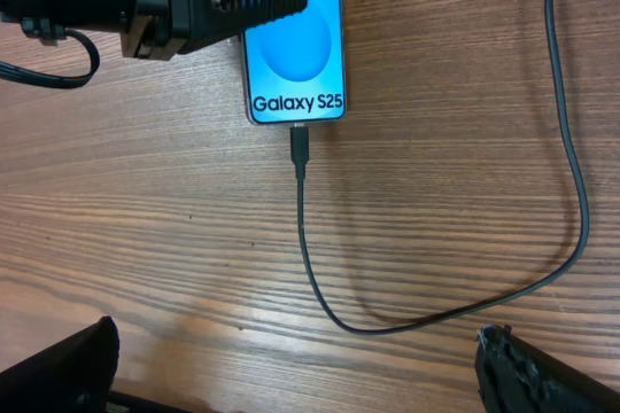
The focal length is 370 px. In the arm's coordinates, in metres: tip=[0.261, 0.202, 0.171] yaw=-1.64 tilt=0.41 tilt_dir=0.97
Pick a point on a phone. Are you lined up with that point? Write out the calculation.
Phone: at (305, 56)
Where the gripper would land: (390, 200)
Gap right in the image ≈ -0.052 m
Gap up in the image ≈ 0.093 m
Image right, in the arm's axes = (cos(yaw), sin(yaw)) = (cos(-1.64), sin(-1.64)) = (-0.069, -0.998)
Image up, in the arm's axes = (-sin(yaw), cos(yaw)) = (0.998, -0.069)
Move = gap right × image right + gap up × image up = -0.052 × (-0.069, -0.998) + 0.093 × (0.998, -0.069) = (0.096, 0.045) m
New position = tip + move = (0.261, 0.202) + (0.096, 0.045) = (0.357, 0.247) m
Distance to move = √(0.096² + 0.045²) = 0.106 m
Lined up (within 0.02 m)? 0.106 ≥ 0.02, so no
